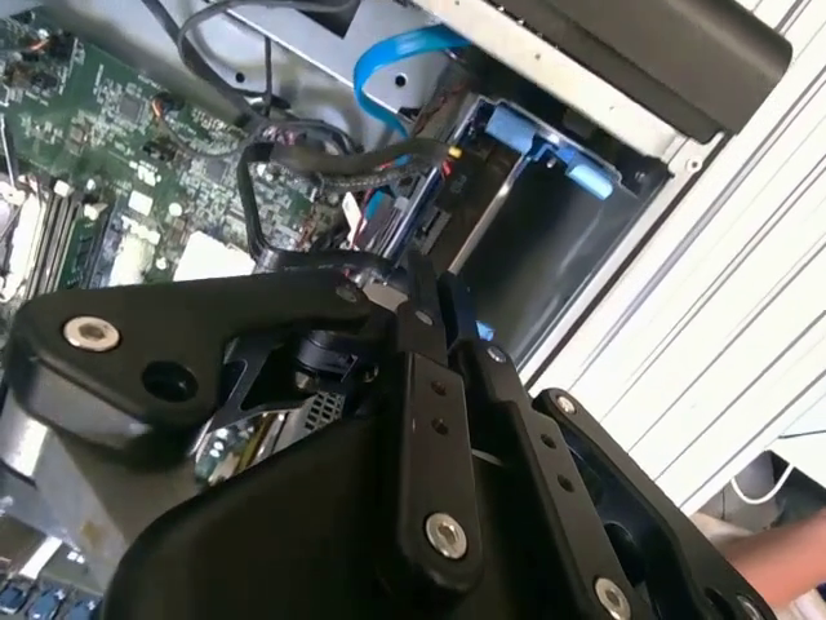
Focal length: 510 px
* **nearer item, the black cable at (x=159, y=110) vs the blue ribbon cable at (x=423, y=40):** The blue ribbon cable
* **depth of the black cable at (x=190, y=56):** 295mm
